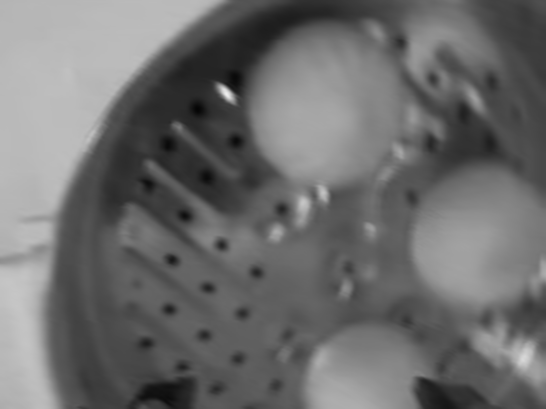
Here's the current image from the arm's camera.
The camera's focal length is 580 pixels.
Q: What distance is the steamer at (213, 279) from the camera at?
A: 318 millimeters
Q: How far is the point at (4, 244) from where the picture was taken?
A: 432 millimeters
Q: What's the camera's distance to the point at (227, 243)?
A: 314 millimeters
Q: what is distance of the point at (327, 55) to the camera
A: 270 millimeters
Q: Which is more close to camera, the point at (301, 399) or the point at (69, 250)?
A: The point at (69, 250)
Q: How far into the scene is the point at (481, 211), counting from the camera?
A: 309 millimeters
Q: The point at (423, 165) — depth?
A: 319 millimeters
